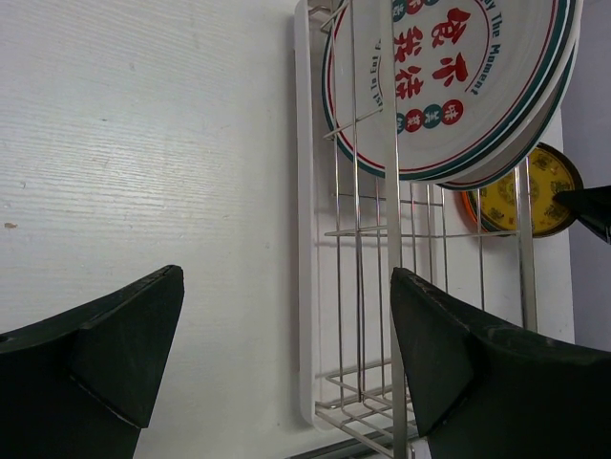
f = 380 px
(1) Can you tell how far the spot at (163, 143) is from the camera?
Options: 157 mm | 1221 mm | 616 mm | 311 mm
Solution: 311 mm
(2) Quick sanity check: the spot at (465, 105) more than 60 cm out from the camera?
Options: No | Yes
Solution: No
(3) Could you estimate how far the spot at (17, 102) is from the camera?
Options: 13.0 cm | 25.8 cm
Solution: 25.8 cm
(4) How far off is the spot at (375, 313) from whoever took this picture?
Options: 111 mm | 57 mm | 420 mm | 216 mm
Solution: 420 mm
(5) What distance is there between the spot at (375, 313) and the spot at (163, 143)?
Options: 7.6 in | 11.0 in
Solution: 11.0 in
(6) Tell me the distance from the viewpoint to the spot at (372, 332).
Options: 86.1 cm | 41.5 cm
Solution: 41.5 cm
